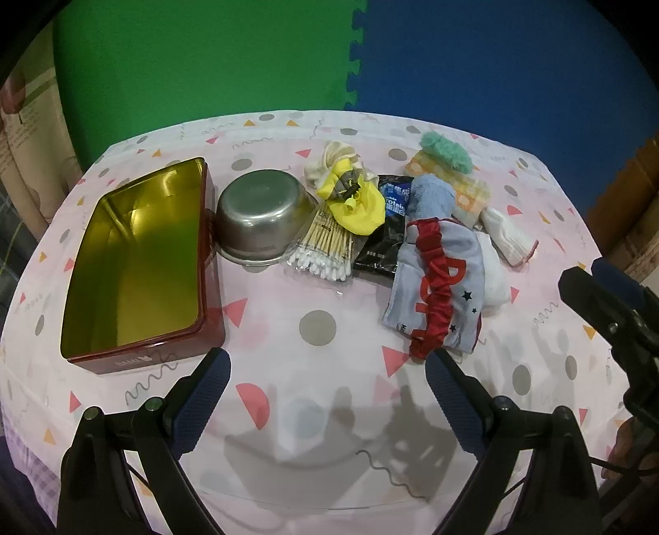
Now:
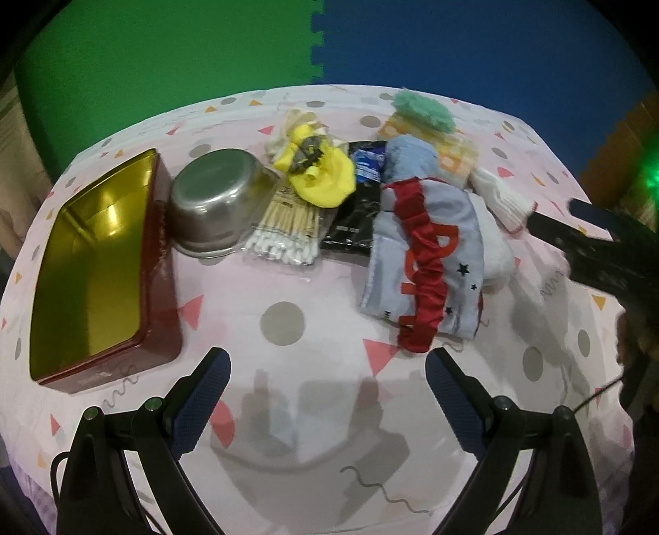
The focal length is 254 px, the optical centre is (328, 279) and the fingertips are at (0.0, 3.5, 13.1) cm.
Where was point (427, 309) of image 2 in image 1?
[436, 326]
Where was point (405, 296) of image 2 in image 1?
[419, 314]
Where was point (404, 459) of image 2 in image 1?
[408, 449]
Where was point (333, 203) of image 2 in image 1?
[366, 231]
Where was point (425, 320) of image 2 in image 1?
[433, 334]
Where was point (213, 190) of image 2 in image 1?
[262, 207]
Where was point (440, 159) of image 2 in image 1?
[457, 197]
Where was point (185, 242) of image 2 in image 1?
[230, 249]
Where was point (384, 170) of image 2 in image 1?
[408, 204]
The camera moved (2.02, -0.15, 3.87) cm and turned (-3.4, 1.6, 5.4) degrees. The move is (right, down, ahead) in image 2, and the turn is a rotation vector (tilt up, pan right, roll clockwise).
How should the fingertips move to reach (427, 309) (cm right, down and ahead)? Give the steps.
Match in image 1: (436, 326)
Lens distortion: too large to triangulate
Estimated depth ~ 15.4 cm
Right of the camera ~ 6.4 cm
Down from the camera ~ 1.9 cm
Offset = (right, down, depth) - fingertips = (6.4, 1.9, 15.4) - (0.0, 3.5, 13.1) = (6.4, -1.6, 2.3) cm
Between the fingers? no
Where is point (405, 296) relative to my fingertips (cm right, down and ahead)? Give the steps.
Match in image 1: (419, 314)
Lens distortion: small
Corrected for the turn = (419, 314) rotated by (3.4, -1.6, -5.4) degrees = (413, 290)
Shift in x = 413 - 405 = 8 px, too small to triangulate
Estimated depth ~ 16.8 cm
Right of the camera ~ 5.3 cm
Down from the camera ~ 1.2 cm
Offset = (right, down, depth) - fingertips = (5.3, 1.2, 16.8) - (0.0, 3.5, 13.1) = (5.3, -2.3, 3.7) cm
Between the fingers? no
